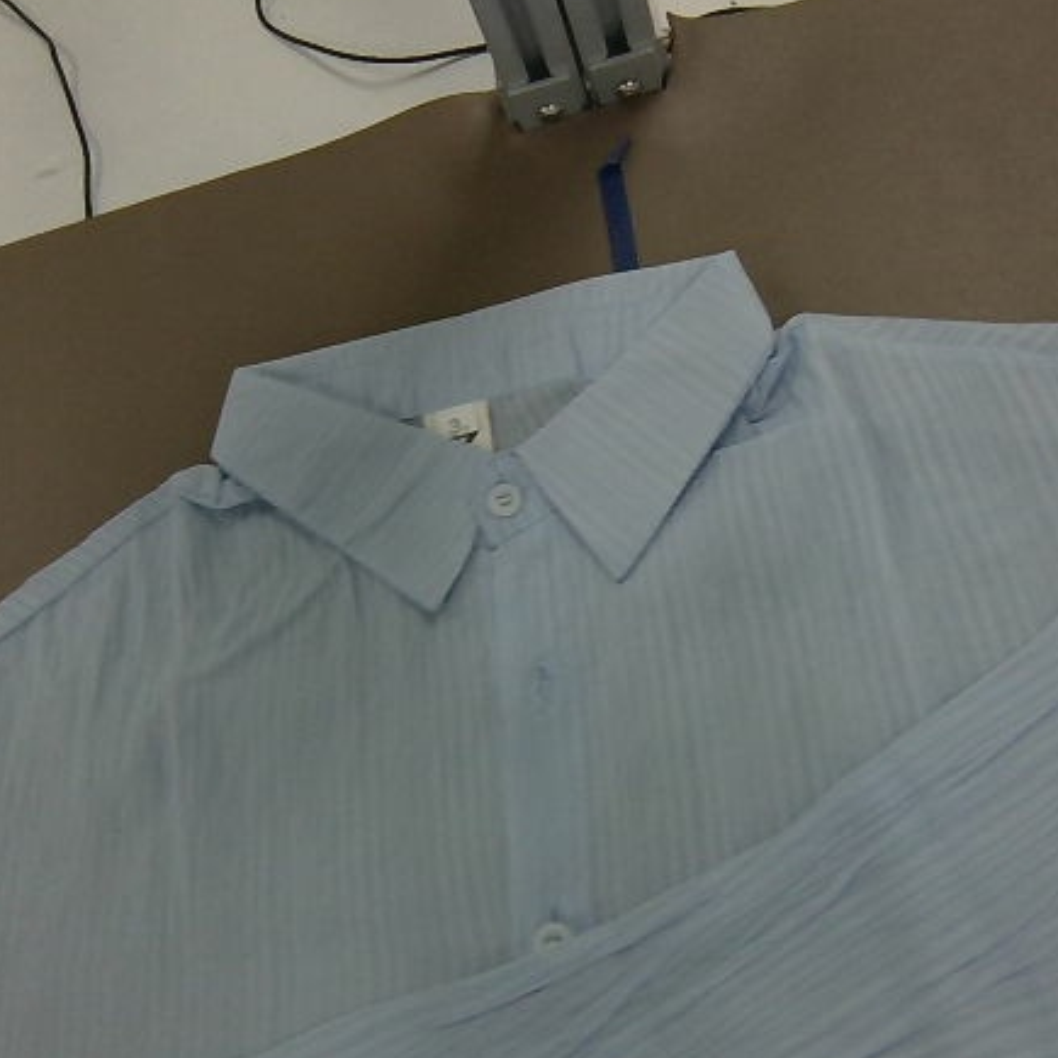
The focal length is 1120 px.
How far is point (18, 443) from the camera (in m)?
0.473
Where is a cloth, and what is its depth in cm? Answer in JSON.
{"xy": [847, 706], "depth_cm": 35.0}
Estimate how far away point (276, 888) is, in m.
0.372
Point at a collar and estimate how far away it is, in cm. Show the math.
Pixel: (670, 341)
Opposite edges: (283, 512), (745, 393)
Apparent size = √((745 − 283)² + (512 − 393)²) = 477 px
Actual size ≈ 17.7 cm
Depth = focal length × actual size / apparent size = 1120 × 17.7 / 477 = 41.6 cm
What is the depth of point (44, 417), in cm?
47.5
